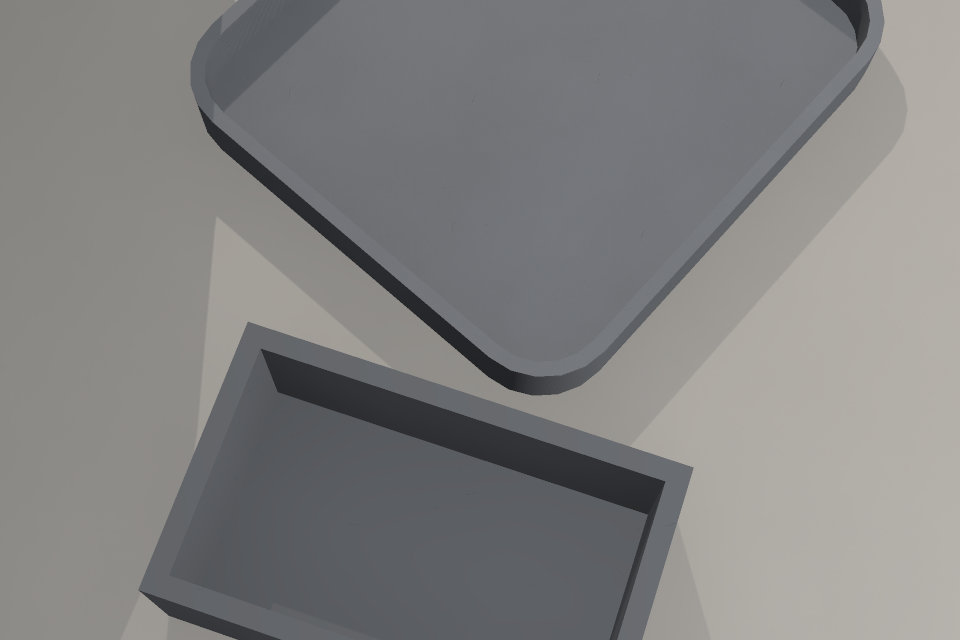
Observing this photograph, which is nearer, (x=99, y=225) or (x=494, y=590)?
(x=494, y=590)

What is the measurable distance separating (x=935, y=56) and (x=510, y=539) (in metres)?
0.233

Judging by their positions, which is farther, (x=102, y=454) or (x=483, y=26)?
(x=483, y=26)

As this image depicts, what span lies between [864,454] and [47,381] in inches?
10.64

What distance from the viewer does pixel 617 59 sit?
55.9 cm

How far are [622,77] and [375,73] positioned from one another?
87mm

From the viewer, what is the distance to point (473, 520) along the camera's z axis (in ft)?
1.653

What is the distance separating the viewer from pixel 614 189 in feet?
1.779

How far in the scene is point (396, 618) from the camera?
0.494 m

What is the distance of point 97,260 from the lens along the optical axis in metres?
0.535

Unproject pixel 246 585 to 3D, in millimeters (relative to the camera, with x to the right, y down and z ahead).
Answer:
(-74, 84, 496)

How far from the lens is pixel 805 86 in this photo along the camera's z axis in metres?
0.556

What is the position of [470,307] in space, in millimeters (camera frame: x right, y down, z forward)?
(-3, -4, 528)

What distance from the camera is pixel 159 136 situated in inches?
21.67

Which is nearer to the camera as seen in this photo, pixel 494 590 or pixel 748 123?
pixel 494 590

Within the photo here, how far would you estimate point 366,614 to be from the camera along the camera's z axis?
1.620 ft

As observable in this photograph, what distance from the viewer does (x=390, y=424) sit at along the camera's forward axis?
1.664 feet

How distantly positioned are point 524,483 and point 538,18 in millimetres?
170

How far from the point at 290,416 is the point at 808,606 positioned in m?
0.177

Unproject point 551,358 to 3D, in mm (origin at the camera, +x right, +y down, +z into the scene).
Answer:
(24, 13, 522)

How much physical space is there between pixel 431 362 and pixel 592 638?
105mm
